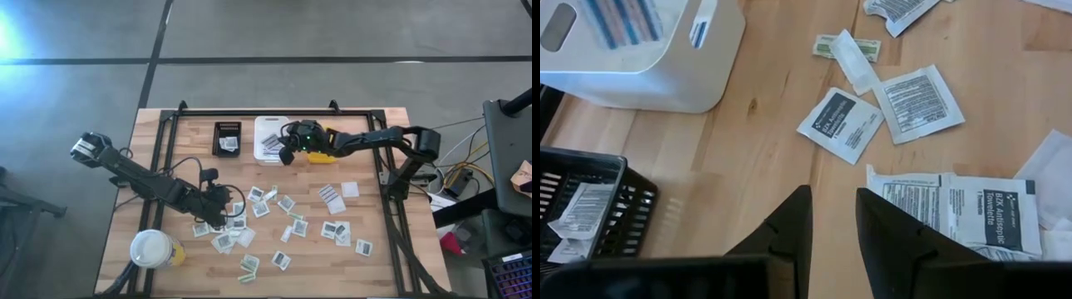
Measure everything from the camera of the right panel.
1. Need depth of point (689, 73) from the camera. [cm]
Around 24.0 cm.
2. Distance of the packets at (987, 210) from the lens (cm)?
Around 18.3 cm.
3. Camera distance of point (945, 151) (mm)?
Around 206 mm.
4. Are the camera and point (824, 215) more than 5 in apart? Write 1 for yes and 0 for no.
1
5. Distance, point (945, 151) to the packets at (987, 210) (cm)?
Around 4.7 cm.
